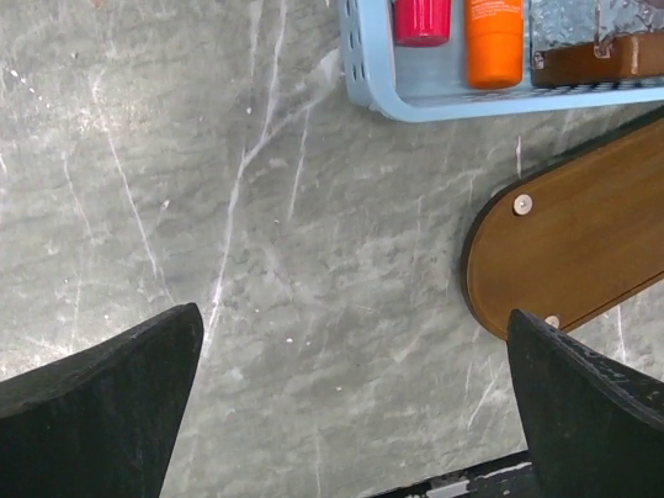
forward gap from the gripper tips along the tool axis to the orange toothpaste: 17.6 cm
the orange toothpaste sideways distance from gripper: 6.5 cm to the right
the light-blue basket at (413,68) left/right of gripper: Right
TCP approach distance the light-blue basket: 17.9 cm
